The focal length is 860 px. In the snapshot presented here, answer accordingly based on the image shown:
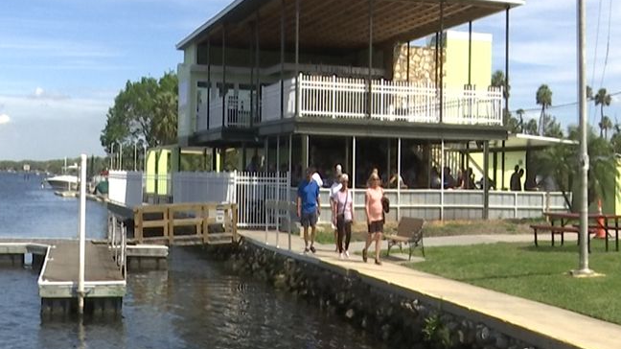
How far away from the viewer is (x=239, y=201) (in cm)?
2742

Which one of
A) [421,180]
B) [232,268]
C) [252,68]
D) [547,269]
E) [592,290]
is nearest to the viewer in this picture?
[592,290]

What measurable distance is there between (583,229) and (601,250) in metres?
4.19

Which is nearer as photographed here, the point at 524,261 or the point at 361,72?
the point at 524,261

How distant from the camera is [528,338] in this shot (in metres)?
10.7

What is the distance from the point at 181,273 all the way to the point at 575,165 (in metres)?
12.4

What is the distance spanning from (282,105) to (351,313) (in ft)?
37.1

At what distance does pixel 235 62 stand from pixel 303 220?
18873 millimetres

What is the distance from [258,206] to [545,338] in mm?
17850

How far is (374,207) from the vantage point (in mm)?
17721

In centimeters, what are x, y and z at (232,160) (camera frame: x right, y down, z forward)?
(-639, -113, 7005)

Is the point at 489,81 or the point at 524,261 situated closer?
the point at 524,261

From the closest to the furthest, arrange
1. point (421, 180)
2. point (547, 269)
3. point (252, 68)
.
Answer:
point (547, 269)
point (421, 180)
point (252, 68)

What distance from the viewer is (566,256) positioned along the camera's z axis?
17731mm

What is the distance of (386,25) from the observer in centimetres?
3204

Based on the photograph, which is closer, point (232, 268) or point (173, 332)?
point (173, 332)

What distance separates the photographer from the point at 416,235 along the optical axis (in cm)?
1826

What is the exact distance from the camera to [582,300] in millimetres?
12607

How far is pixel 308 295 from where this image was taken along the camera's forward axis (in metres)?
18.8

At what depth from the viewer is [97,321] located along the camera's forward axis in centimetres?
1624

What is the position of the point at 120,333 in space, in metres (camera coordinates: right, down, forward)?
(-3.43, 2.86, 15.41)

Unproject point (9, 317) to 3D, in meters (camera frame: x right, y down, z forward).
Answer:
(-5.88, 2.81, 16.55)

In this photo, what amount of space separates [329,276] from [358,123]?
866cm
